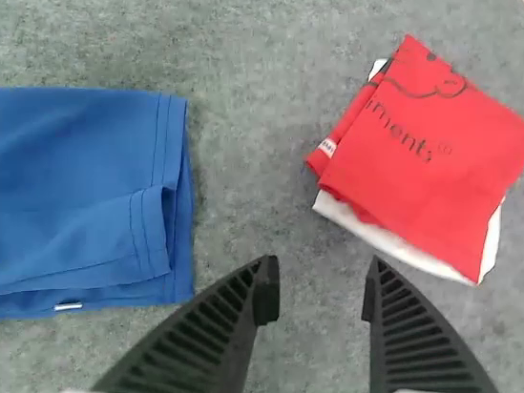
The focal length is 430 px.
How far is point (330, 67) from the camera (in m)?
0.393
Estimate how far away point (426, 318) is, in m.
0.103
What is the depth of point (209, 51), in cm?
36.3
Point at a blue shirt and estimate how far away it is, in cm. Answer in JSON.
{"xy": [80, 190], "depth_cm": 27.5}
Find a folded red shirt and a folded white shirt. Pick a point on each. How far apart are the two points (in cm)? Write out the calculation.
Folded red shirt: at (428, 155), depth ≈ 35.6 cm
Folded white shirt: at (400, 244), depth ≈ 34.3 cm
Gap in the image plane ≈ 7.6 cm
Depth gap = 35.6 - 34.3 = 1.3 cm
Distance = √(gap in the image plane² + depth gap²) = √(7.6² + 1.3²) = 7.7 cm
